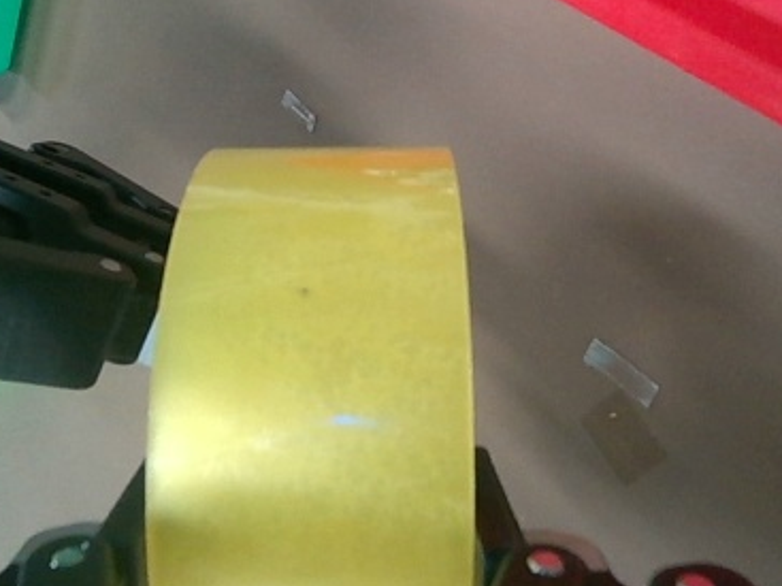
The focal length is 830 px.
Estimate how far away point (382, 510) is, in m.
0.121
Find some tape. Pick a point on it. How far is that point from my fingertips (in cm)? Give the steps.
Where the fingertips would meet: at (328, 489), depth ≈ 16.4 cm
Tape: at (314, 521), depth ≈ 12.1 cm
Forward = object depth - fingertip depth = 12.1 - 16.4 = -4.3 cm
Right of the fingertips ≈ 0.1 cm
Down from the fingertips ≈ -1.1 cm
Distance = √(forward² + right² + down²) = √((-4.3)² + 0.1² + (-1.1)²) = 4.4 cm
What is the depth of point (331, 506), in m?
0.121
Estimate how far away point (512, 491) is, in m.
0.349
